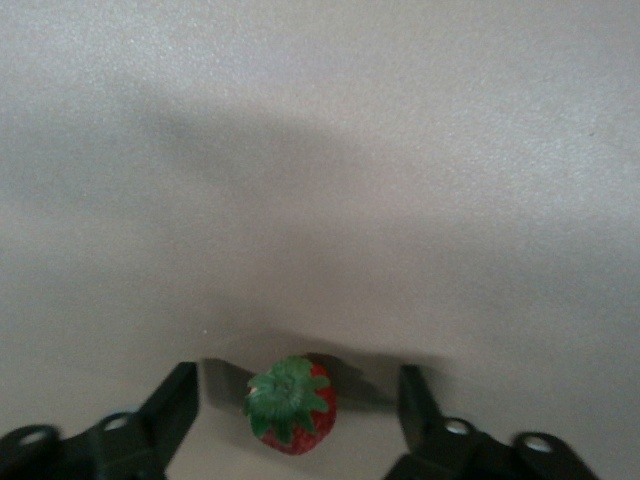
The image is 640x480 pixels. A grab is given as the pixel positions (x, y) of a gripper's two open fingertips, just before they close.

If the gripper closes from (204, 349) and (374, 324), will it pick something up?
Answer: No

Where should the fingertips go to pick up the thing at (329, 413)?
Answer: [[226, 372], [367, 406]]

